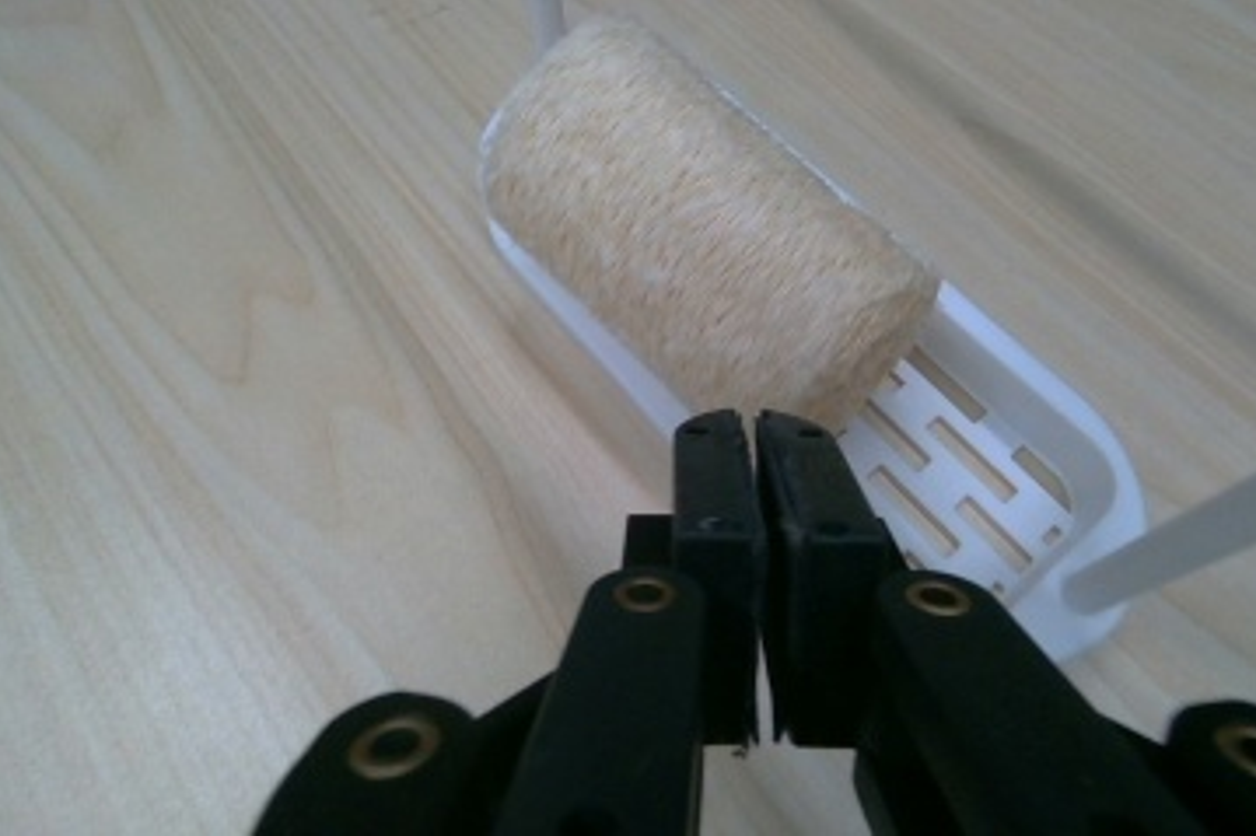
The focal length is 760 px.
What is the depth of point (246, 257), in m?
0.177
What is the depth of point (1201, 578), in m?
0.151
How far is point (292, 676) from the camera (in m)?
0.137
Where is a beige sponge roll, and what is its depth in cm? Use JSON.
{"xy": [760, 295], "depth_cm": 12.8}
